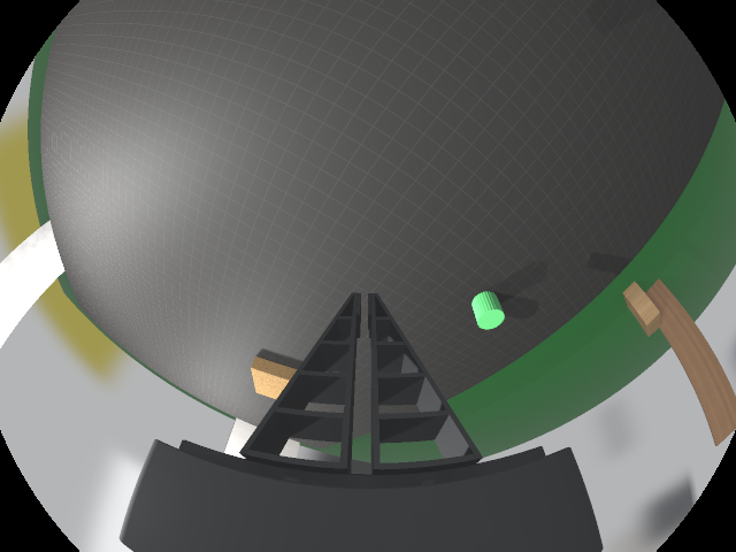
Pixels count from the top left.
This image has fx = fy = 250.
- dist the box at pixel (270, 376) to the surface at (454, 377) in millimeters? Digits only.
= 298
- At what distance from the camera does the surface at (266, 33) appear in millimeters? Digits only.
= 119
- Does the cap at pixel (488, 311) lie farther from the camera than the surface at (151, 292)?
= no
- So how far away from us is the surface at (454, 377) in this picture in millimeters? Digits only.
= 358
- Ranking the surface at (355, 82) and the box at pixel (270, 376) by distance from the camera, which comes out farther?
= box at pixel (270, 376)
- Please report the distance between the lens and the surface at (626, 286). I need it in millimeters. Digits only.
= 1086
